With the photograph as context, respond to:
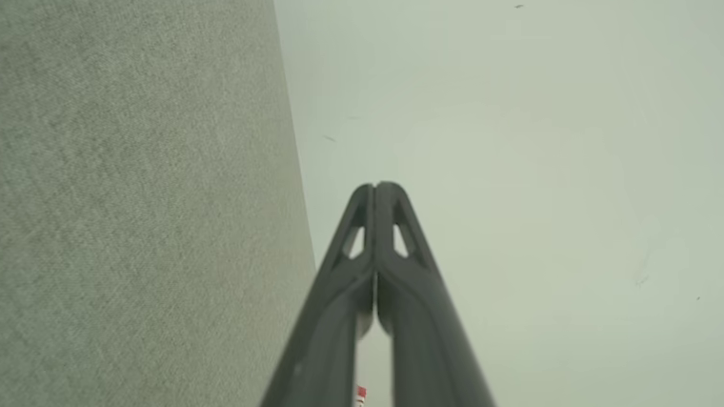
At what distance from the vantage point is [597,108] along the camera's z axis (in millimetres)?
441

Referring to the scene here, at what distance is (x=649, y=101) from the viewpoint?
0.43m

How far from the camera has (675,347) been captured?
1.830ft

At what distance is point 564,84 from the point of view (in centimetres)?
43.6

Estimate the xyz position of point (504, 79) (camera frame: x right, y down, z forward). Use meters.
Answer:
(0.141, -0.123, 0.451)

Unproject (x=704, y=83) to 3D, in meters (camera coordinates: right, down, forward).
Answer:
(0.320, -0.112, 0.414)

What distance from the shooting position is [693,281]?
511mm

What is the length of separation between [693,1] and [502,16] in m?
0.17

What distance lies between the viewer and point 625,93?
0.43m

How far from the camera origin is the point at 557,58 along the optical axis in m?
0.43

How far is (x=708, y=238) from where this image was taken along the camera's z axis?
483 millimetres

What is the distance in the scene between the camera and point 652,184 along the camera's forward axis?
1.532ft

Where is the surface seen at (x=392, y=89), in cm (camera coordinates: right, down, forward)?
(3.6, -13.2, 52.8)
